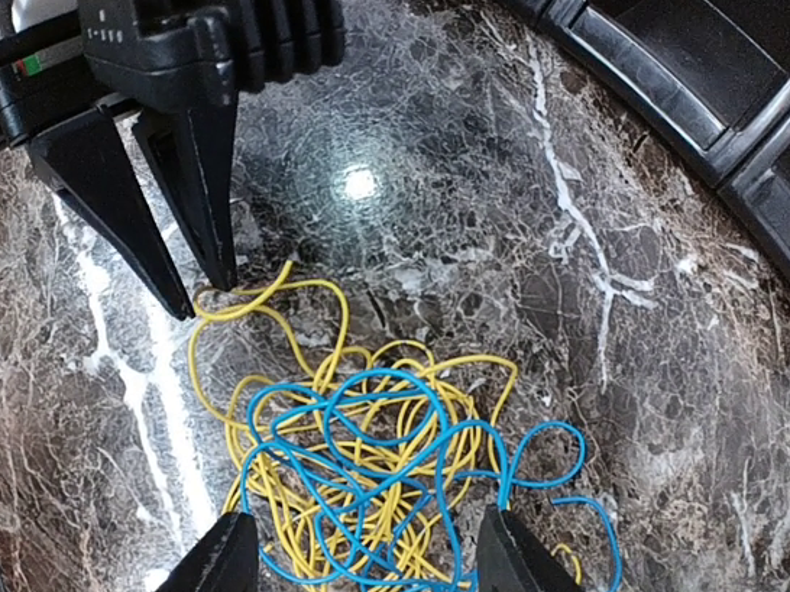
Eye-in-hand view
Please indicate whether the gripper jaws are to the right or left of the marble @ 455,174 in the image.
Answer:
left
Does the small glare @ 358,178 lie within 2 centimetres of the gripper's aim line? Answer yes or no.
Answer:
no
